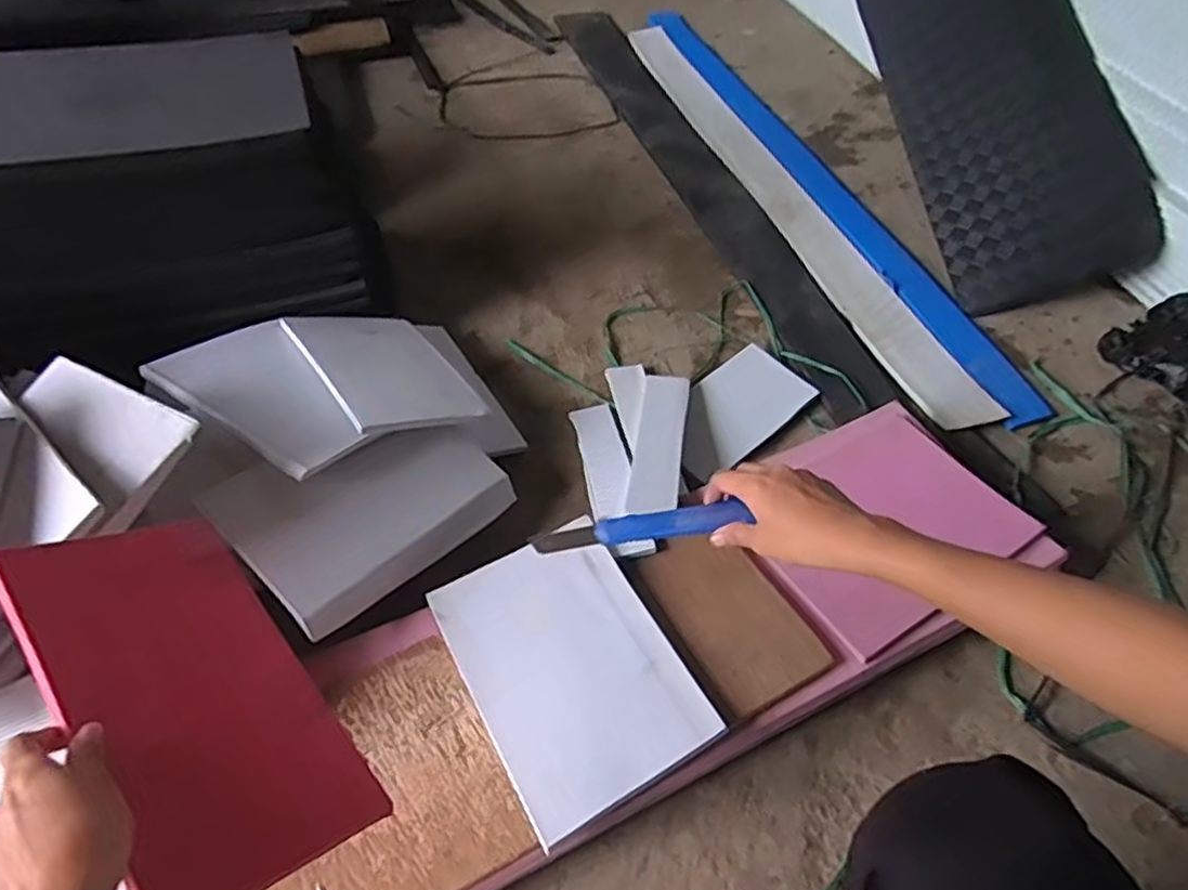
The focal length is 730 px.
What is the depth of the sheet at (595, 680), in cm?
69.3
